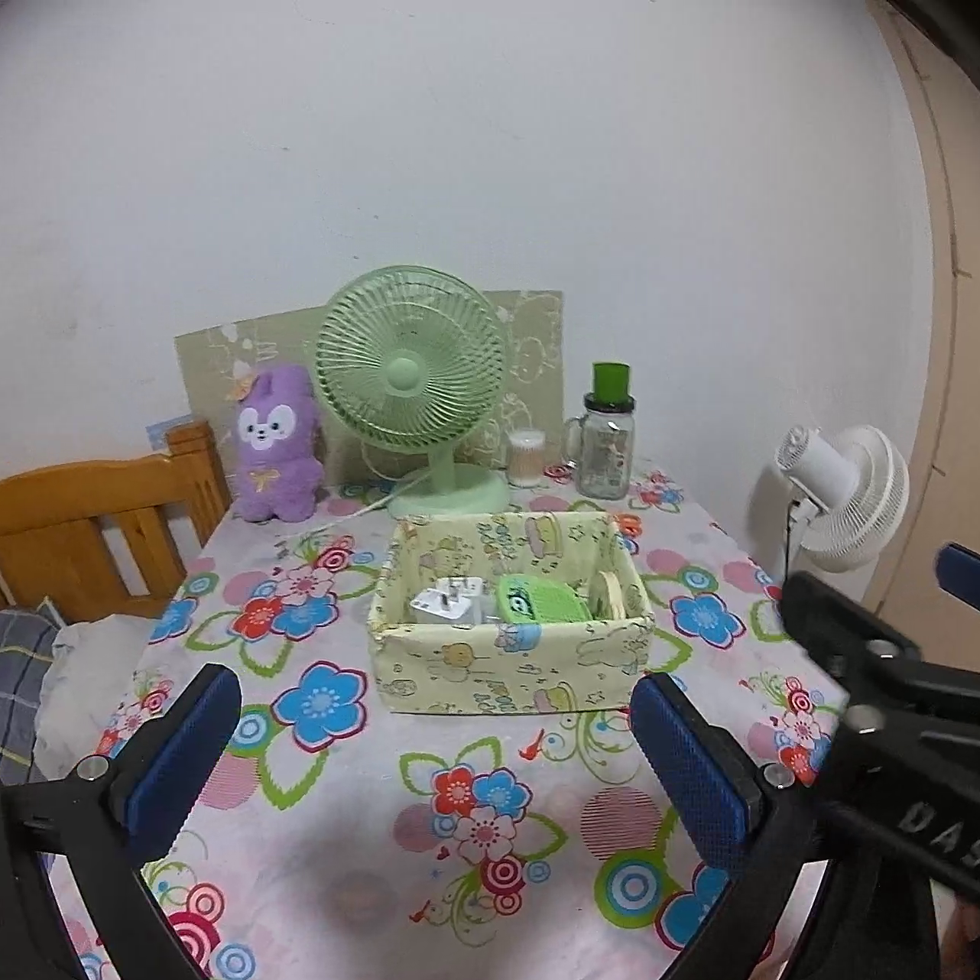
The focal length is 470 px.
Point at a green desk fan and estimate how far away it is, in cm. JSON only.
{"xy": [408, 350], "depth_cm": 45.2}
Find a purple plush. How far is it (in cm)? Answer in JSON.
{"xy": [280, 478], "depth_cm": 62.8}
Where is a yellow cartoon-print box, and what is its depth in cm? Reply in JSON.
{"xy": [425, 667], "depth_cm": 32.2}
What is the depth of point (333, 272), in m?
0.59
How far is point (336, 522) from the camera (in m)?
0.65
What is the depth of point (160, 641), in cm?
44.9
